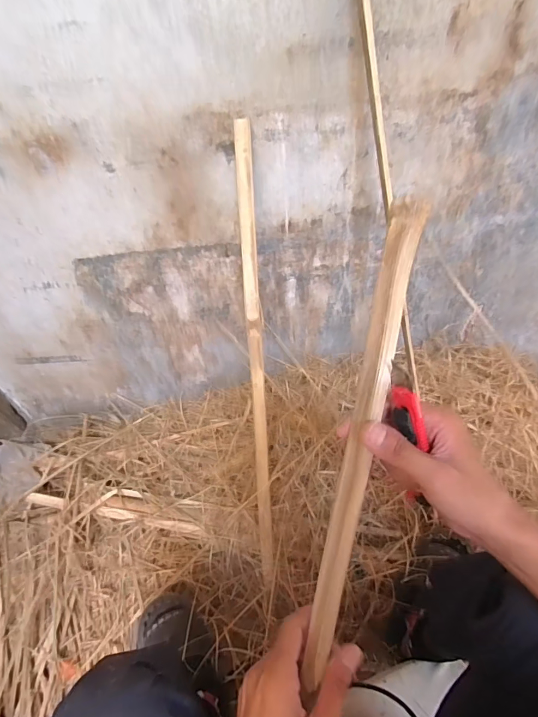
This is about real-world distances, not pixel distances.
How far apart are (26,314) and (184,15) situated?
63.5 centimetres

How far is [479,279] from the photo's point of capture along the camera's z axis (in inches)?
33.81

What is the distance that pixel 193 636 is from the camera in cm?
69.0

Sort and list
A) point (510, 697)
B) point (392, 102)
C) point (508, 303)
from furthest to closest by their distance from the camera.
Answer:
point (508, 303), point (392, 102), point (510, 697)

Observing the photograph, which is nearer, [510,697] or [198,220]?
[510,697]

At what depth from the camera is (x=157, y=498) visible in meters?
0.906

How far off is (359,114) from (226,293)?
390 millimetres

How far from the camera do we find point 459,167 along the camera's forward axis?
28.00 inches

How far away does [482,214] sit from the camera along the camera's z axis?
0.764 meters

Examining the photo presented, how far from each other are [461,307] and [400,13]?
0.534 metres

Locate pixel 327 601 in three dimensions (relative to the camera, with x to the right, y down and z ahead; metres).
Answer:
(0.047, 0.196, 0.293)

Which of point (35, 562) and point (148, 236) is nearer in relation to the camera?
point (148, 236)

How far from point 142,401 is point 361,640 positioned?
80.8 cm

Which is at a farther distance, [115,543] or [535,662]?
[115,543]

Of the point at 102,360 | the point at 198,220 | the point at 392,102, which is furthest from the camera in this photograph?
the point at 102,360

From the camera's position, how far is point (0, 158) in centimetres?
70.6

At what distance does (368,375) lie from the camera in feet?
1.015

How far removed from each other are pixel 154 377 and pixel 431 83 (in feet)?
2.688

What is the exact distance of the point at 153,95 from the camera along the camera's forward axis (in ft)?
2.123

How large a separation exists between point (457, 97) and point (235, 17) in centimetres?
32.1

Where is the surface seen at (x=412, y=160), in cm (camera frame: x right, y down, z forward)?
(23.1, -30.4, 70.4)

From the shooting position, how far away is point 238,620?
72.1cm

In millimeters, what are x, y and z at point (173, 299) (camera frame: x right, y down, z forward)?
(-204, -112, 900)
